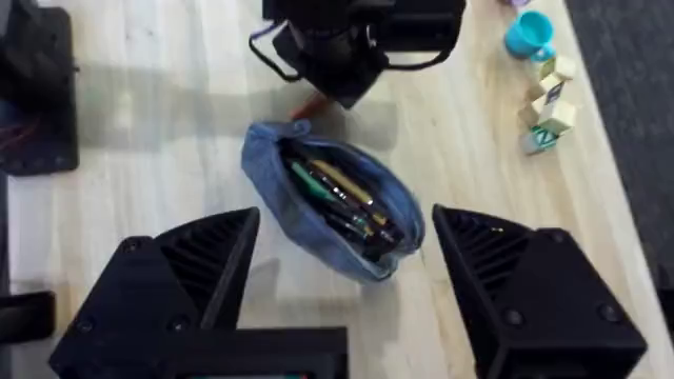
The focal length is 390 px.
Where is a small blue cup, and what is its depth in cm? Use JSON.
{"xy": [530, 35], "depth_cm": 55.7}
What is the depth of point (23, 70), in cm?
37.2
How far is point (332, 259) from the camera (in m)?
0.406
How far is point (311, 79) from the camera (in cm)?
36.8
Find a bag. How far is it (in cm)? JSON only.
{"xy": [305, 227], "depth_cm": 38.9}
